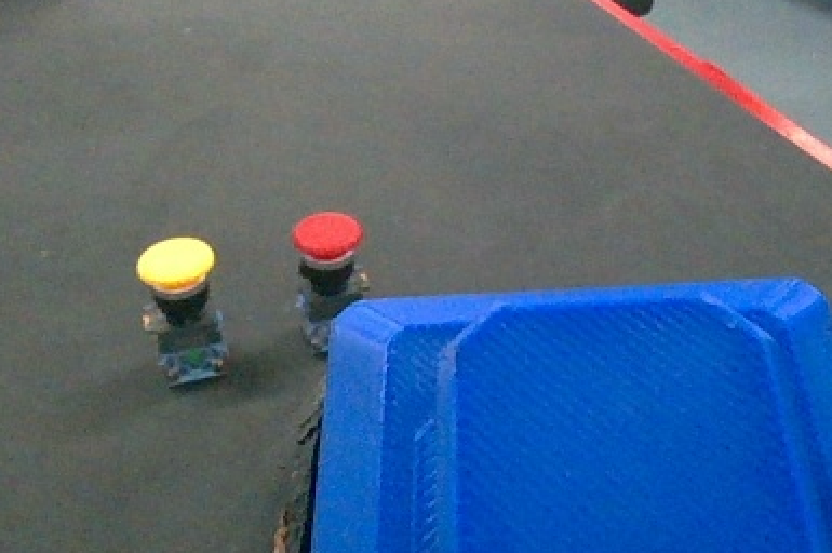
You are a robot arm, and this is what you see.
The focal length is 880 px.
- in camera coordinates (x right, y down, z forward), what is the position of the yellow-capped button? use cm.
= (-16.1, 3.3, 45.4)
